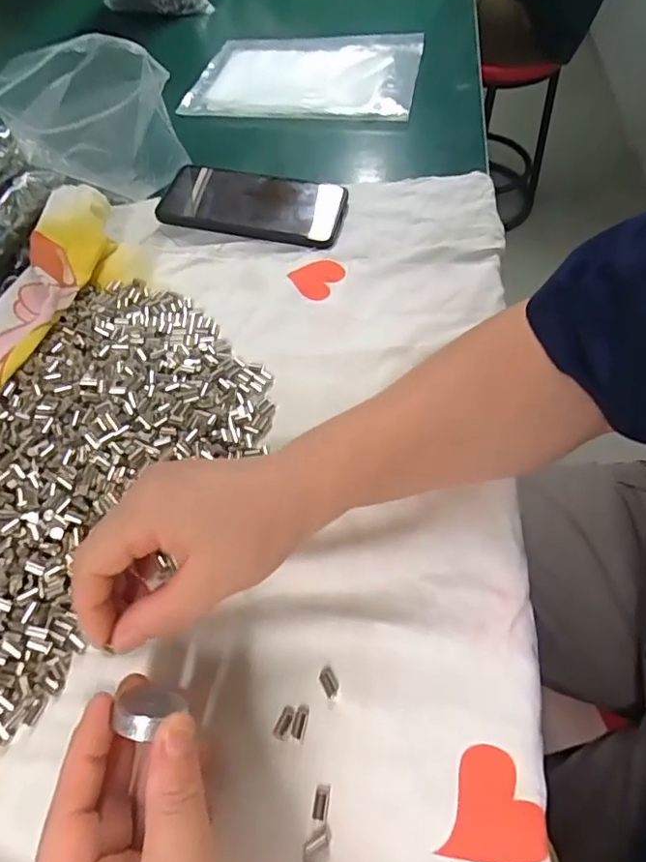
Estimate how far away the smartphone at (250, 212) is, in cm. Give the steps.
Edge pixels: (164, 193), (343, 218)
Real size parallel to the image plane ~ 16.5 cm
Apparent size = sqrt((343 - 164)**2 + (218 - 193)**2) = 181 px
Focal length ~ 550 px
Distance from the camera = focal length * real size / apparent size = 550 * 16.5 / 181 = 50.1 cm
